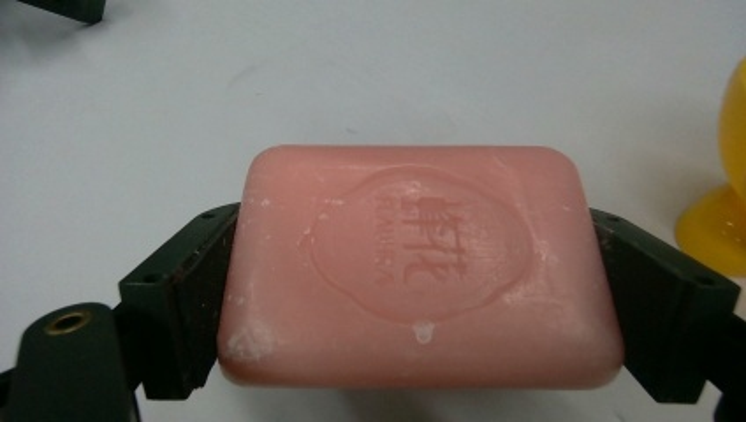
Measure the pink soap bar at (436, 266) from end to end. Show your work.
True size ≈ 7.4 cm
Edge pixels: (231, 265), (603, 267)
Size in the image = sqrt((603 - 231)^2 + (267 - 265)^2) = 372 px
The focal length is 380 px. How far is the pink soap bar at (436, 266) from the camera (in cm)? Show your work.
Depth = focal length * true size / size in the image = 380 * 7.4 / 372 = 7.6 cm
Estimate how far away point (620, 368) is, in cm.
7.0
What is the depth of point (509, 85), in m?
0.188
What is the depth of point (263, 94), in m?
0.190
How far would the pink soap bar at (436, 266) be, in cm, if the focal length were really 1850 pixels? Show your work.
Depth = focal length * true size / size in the image = 1850 * 7.4 / 372 = 36.8 cm
